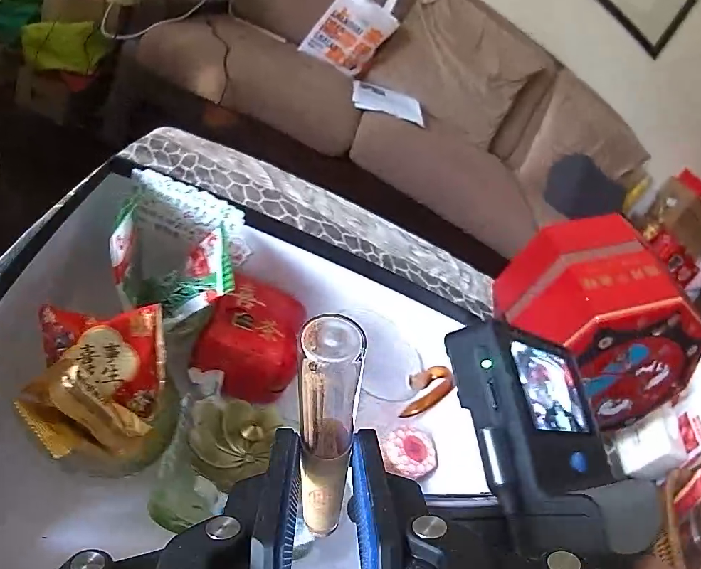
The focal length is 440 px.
Operator: Need to know how much deeper the sofa at (398,89) is than the red gift box at (597,295). (in meters) A rough figure will do. Number only.
Robot: 1.00
Operator: Estimate the extra distance from the camera to point (591,379) compared with point (195,412). (in meters) A rough figure will do. Number only.
Robot: 0.16
Operator: I'm checking: point (403,146) further than 0.7 meters from the camera? Yes or no?
Robot: Yes
